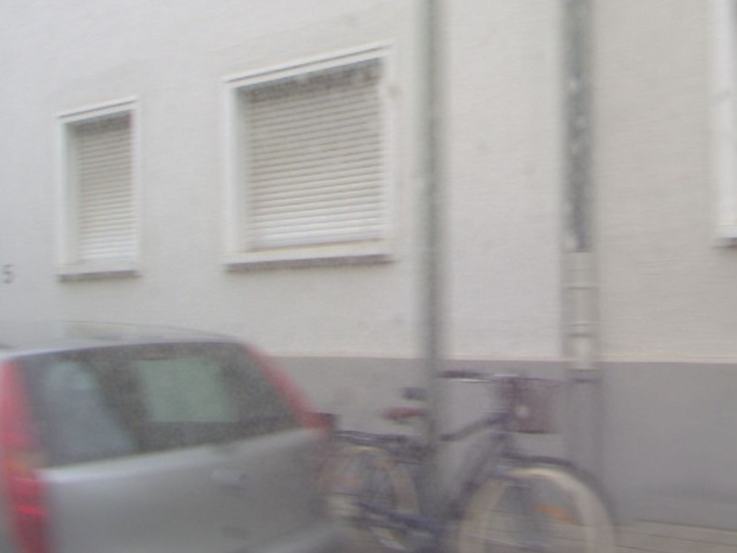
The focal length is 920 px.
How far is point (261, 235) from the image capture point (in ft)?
26.7

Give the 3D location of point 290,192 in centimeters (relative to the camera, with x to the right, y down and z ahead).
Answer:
(-63, -67, 793)

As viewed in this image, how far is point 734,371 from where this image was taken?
539 cm

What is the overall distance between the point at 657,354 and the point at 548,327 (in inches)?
29.8

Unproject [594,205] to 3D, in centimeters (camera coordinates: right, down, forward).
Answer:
(155, -47, 613)

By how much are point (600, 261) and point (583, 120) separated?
2.99 ft

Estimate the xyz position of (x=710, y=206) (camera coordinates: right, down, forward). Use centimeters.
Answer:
(218, -43, 561)

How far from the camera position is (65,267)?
9536 mm

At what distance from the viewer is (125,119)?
9.37 m

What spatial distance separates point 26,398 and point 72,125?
23.1 ft

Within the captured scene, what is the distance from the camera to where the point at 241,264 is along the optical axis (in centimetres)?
801

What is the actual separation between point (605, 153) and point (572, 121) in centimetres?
31

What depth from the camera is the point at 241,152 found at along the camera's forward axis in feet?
27.0

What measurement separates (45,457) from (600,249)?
4036mm

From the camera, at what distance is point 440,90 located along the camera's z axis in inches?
192

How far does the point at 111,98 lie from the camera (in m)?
9.28

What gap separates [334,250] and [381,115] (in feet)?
3.59

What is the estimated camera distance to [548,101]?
20.3 feet
